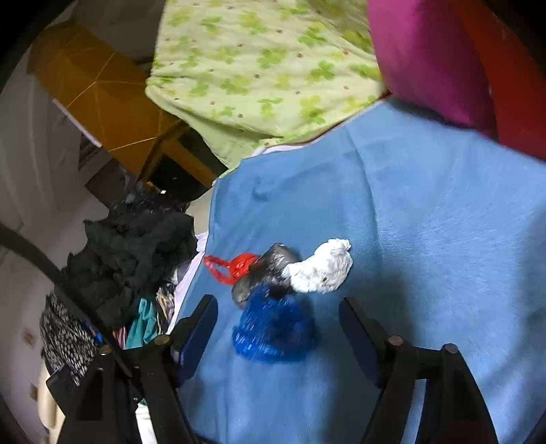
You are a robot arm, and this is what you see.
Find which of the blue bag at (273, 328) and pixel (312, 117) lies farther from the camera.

pixel (312, 117)

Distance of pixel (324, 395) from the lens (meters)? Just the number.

0.154

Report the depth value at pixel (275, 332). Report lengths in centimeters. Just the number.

18.7

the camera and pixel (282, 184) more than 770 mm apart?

nope

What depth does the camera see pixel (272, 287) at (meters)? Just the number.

0.229

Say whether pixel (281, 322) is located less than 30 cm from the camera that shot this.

yep

